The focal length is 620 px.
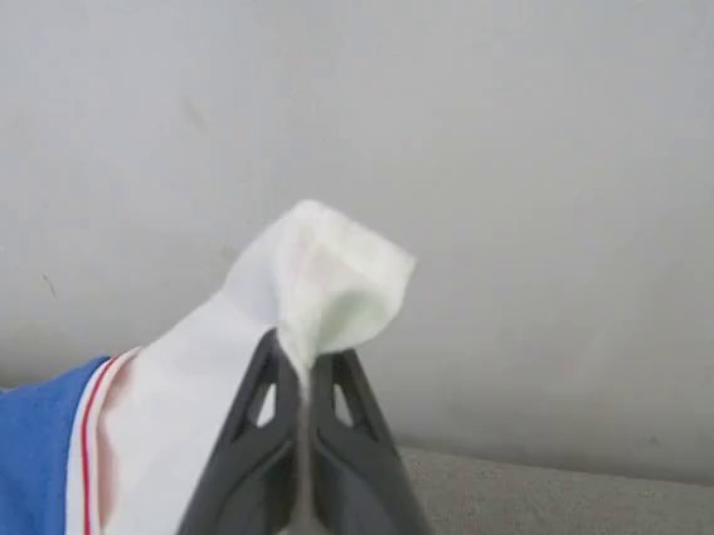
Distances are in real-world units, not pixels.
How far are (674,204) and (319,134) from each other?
6.14 inches

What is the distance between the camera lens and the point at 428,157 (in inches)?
10.87

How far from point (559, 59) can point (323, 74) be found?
9.1cm

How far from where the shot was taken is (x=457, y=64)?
0.800 ft

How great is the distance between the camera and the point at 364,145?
0.276 metres

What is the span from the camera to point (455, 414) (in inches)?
16.24

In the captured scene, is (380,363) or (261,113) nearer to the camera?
(261,113)

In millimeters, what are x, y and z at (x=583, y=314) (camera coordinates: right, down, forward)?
(116, 24, 330)

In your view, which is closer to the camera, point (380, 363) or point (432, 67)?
point (432, 67)

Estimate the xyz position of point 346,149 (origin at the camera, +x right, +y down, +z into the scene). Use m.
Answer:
(-0.005, -0.053, 0.278)

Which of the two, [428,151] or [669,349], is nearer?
[428,151]

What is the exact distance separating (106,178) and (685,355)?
0.318m

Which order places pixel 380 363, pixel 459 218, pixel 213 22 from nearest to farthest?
pixel 213 22 < pixel 459 218 < pixel 380 363

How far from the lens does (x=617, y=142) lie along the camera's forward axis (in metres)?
0.259

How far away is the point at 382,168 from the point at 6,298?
0.934 feet

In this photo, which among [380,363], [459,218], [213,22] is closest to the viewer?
[213,22]

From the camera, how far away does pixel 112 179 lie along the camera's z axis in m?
0.312

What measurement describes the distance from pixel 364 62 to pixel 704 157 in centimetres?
14.2

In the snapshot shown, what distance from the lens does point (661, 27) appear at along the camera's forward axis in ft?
0.735

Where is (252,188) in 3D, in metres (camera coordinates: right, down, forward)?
(-0.052, -0.039, 0.302)

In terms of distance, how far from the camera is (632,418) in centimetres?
38.7

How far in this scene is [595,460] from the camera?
1.395 feet

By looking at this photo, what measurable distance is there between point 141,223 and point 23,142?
0.071 metres
